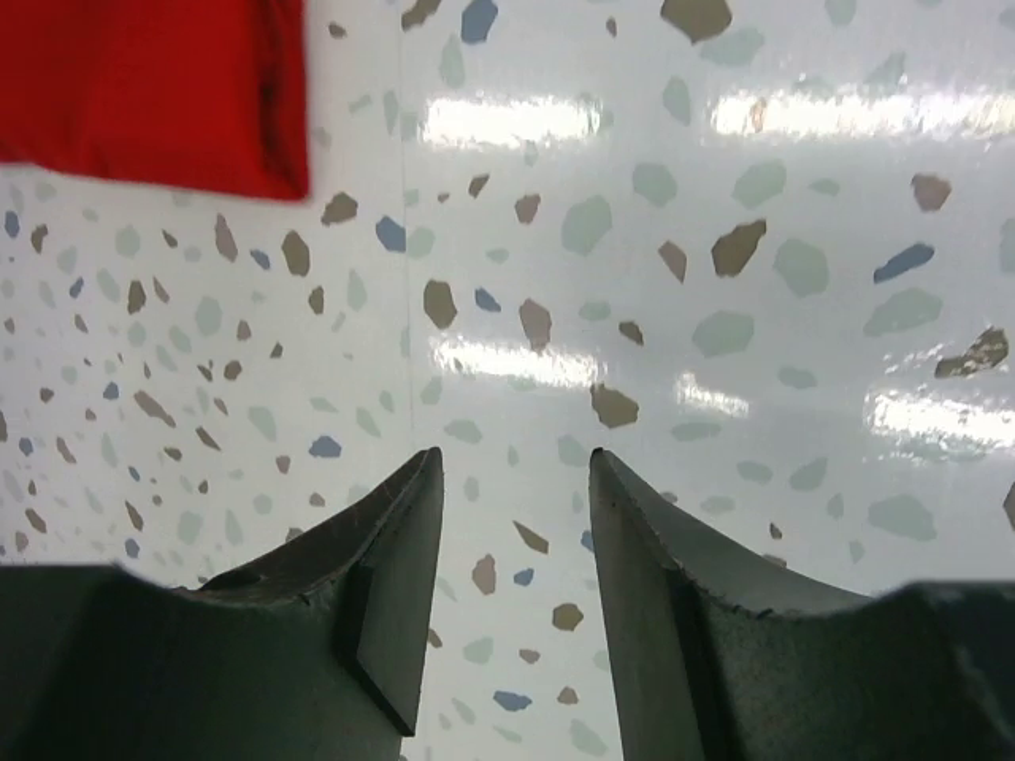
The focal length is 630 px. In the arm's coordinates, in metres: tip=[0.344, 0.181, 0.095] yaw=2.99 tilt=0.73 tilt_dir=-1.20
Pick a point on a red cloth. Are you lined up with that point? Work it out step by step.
Red cloth: pixel (181, 94)
Going straight down, the gripper lands at: (612, 385)
Error right in the picture ≈ -0.180 m
Error up in the picture ≈ 0.109 m
Picture right, in the arm's axes = (cos(yaw), sin(yaw)) = (cos(2.99), sin(2.99)) = (-0.989, 0.151)
Picture up, in the arm's axes = (-sin(yaw), cos(yaw)) = (-0.151, -0.989)
Move = error right * picture right + error up * picture up = -0.180 * (-0.989, 0.151) + 0.109 * (-0.151, -0.989) = (0.162, -0.135) m
Goal = tip + move = (0.344, 0.181) + (0.162, -0.135) = (0.506, 0.046) m
Length of the move = sqrt(0.162^2 + (-0.135)^2) = 0.211 m
Lined up (within 0.02 m)? 0.211 >= 0.02, so no
